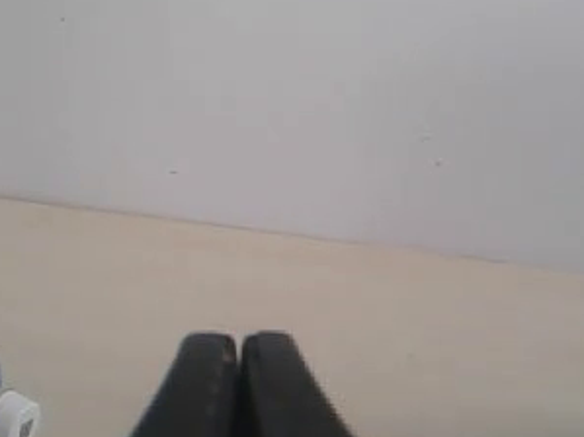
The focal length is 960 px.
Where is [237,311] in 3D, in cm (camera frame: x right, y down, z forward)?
(-4.0, 6.6, 69.8)

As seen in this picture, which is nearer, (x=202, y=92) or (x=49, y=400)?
(x=49, y=400)

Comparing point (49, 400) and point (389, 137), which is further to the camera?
point (389, 137)

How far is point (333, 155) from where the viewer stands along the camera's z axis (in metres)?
0.764

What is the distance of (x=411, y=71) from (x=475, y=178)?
0.104 meters

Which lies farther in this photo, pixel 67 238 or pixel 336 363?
pixel 67 238

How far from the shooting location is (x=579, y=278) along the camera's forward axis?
2.615ft

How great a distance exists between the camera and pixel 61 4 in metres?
0.718

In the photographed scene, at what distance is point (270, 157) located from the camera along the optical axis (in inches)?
30.30

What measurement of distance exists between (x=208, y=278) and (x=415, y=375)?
17.3 cm

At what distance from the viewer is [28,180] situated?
2.618 feet

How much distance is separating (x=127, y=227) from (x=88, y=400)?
0.709 feet

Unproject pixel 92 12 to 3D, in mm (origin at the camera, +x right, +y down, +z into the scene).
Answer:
(-152, -157, 719)

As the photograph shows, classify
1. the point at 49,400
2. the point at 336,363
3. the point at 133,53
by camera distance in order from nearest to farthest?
the point at 49,400
the point at 336,363
the point at 133,53

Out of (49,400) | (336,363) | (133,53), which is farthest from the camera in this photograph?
(133,53)

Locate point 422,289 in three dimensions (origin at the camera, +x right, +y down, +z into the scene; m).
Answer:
(0.100, 0.054, 0.752)

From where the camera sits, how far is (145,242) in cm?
76.8

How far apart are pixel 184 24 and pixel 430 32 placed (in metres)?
0.184

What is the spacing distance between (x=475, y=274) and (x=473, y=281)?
1.1 cm

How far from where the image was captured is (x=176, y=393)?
99 mm

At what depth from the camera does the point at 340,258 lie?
30.69 inches

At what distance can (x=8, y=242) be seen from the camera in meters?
0.745

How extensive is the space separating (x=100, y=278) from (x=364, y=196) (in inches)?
8.66
